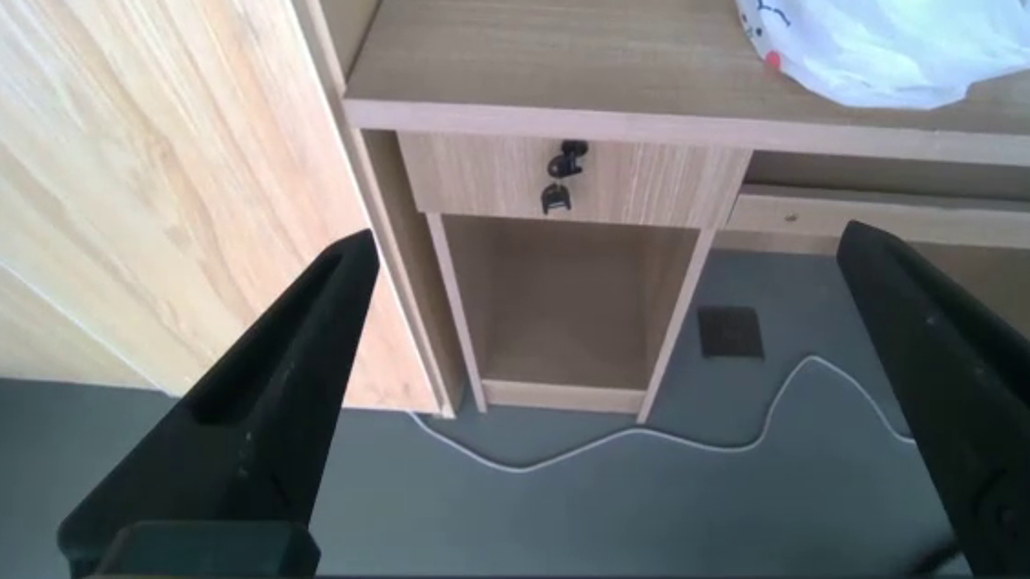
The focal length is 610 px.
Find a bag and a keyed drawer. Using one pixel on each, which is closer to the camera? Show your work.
Bag: at (897, 15), depth ≈ 36.2 cm
Keyed drawer: at (641, 185), depth ≈ 50.0 cm
Compare the depths: 36.2 < 50.0
Closer: bag
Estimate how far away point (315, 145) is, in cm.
46.0
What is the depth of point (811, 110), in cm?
42.9
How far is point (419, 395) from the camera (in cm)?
86.0
